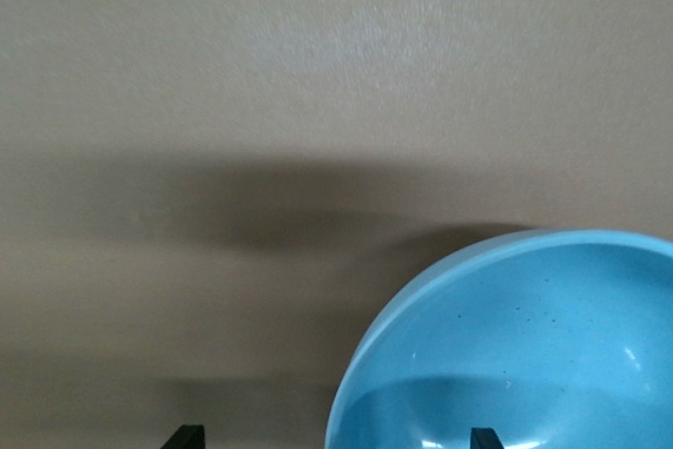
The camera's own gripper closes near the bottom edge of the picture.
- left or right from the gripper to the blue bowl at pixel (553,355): Right.
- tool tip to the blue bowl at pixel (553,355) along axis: 0.012 meters.
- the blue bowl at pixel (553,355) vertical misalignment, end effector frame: 0.027 meters up.
